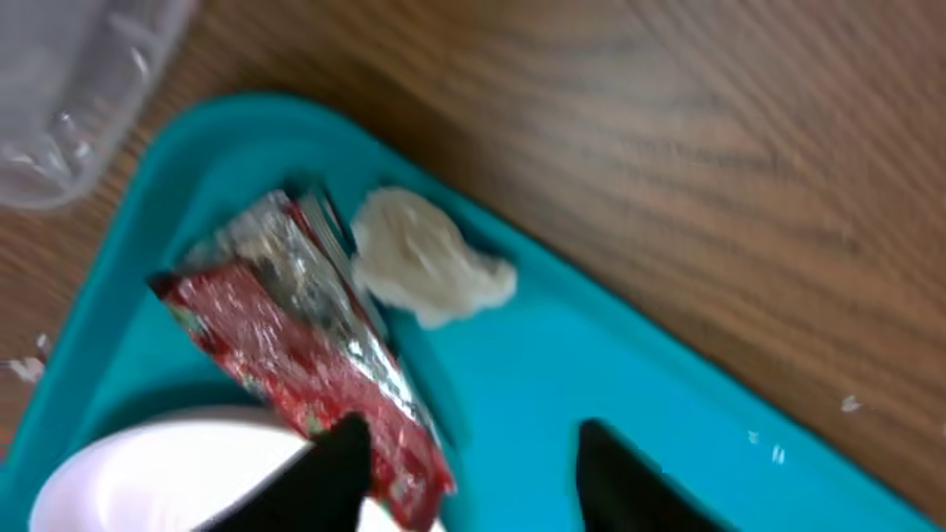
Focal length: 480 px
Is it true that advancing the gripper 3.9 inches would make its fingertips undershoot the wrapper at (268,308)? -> No
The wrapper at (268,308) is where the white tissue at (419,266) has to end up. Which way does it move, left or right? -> left
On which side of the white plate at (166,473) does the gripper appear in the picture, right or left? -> right
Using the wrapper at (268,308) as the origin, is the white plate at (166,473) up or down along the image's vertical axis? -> down
